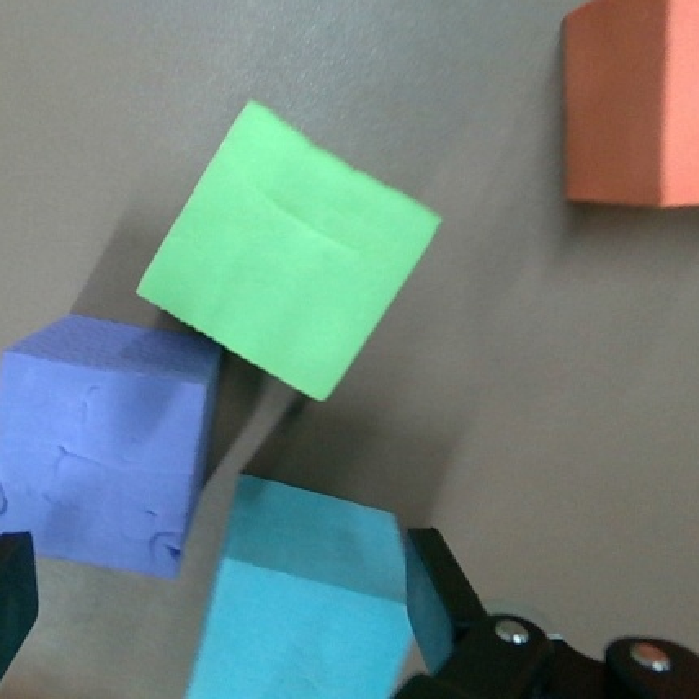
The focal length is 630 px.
To line up with the teal block at (309, 600), the gripper must shift right.
To line up with the purple block at (105, 436), the gripper must shift left.
The approach depth from the fingertips to the teal block at (309, 600) is about 0.020 meters.
To point straight at the purple block at (105, 436), the robot's hand shifts in its camera picture up.
